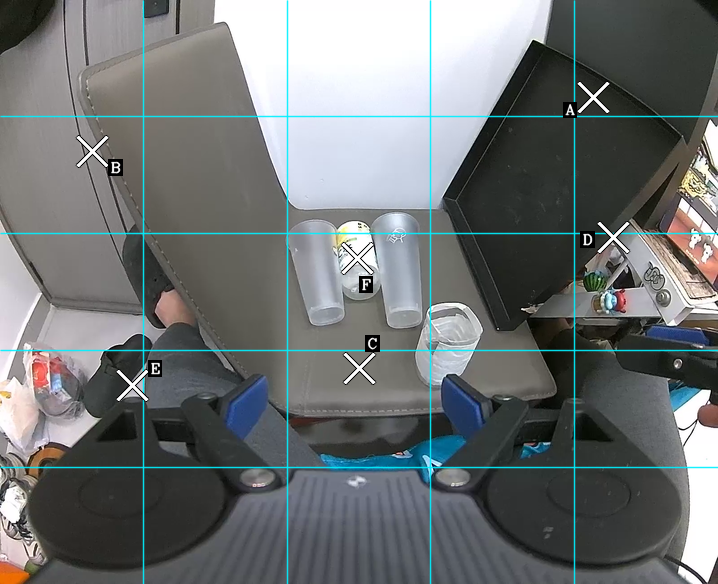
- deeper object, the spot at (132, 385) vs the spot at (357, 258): spot at (132, 385)
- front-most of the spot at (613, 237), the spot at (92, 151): spot at (613, 237)
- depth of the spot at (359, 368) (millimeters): 450
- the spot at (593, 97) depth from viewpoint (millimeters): 337
